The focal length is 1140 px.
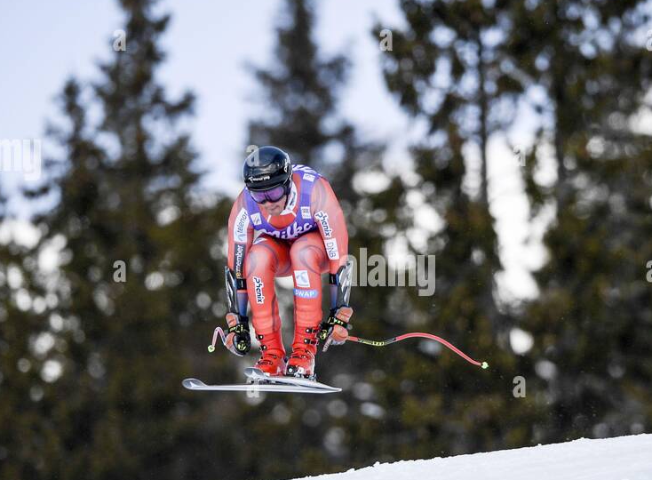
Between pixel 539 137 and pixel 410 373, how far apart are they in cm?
414

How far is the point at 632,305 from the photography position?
17.9 meters

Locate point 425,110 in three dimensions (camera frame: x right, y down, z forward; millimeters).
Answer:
(1552, -2016, 17954)

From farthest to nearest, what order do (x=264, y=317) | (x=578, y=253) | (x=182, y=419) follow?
(x=182, y=419), (x=578, y=253), (x=264, y=317)

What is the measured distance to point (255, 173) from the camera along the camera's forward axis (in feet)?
23.6

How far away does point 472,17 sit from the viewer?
17882mm

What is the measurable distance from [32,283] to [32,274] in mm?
211

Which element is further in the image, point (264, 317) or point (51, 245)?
point (51, 245)

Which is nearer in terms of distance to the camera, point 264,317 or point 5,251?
point 264,317

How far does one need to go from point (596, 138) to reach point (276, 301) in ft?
40.0

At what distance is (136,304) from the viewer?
22209 millimetres

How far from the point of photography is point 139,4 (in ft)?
82.9

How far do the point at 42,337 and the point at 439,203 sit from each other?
10.1m

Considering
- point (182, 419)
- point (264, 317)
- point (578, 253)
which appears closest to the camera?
point (264, 317)

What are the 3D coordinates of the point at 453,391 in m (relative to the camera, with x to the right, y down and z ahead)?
(1.95, 2.31, 17.28)

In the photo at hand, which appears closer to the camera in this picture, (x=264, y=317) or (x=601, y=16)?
(x=264, y=317)

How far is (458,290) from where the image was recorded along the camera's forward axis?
16.9 metres

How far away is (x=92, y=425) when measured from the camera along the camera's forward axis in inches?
883

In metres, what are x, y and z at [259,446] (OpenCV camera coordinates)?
(-1.31, 4.07, 22.39)

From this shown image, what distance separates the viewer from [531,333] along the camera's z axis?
55.5 feet

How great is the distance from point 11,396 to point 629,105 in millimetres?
13755

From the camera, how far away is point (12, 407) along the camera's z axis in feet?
76.6

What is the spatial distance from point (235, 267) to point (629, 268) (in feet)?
40.0
